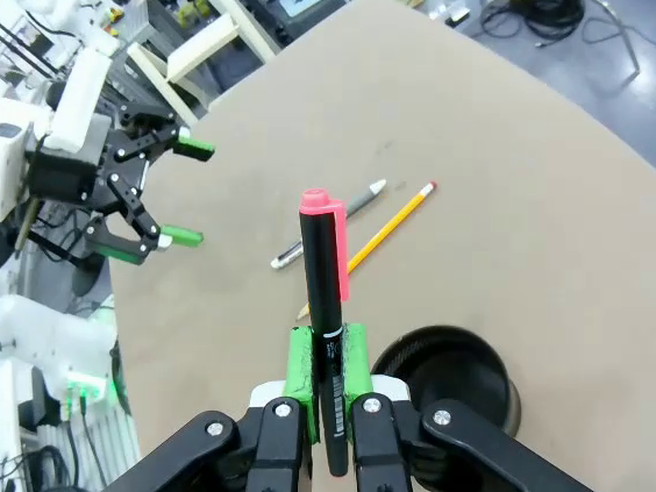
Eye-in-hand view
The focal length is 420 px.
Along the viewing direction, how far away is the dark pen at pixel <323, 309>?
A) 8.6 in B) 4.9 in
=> B) 4.9 in
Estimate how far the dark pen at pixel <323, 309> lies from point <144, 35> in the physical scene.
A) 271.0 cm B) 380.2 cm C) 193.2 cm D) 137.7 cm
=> C) 193.2 cm
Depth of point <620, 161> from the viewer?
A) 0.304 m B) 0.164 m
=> A) 0.304 m
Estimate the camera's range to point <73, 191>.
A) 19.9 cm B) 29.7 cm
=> B) 29.7 cm
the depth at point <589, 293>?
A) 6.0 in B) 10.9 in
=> B) 10.9 in
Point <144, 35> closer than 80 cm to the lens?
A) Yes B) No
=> B) No
